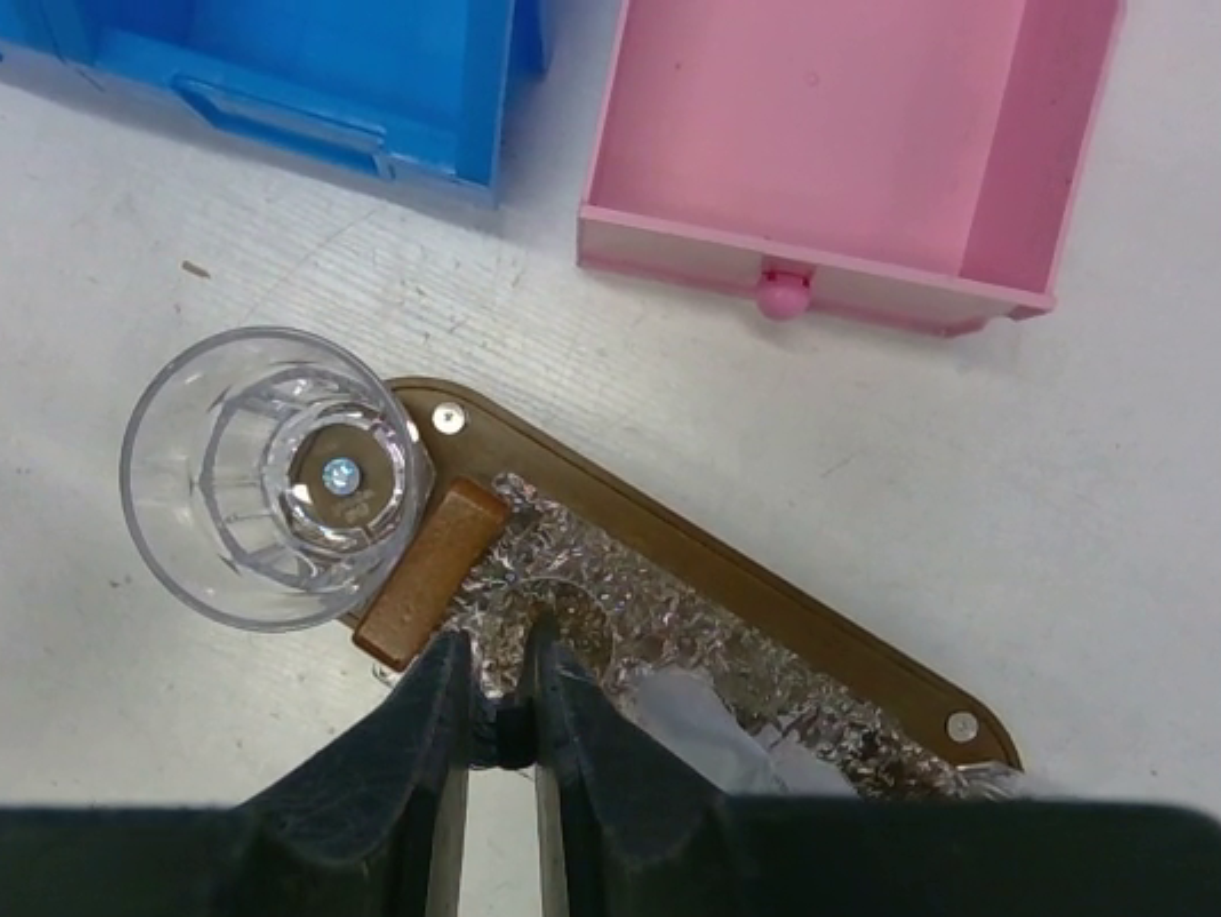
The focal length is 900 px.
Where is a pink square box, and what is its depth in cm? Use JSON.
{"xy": [851, 158], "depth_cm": 33.8}
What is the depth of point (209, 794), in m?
0.377
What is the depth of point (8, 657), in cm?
37.6
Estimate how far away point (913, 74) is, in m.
0.334
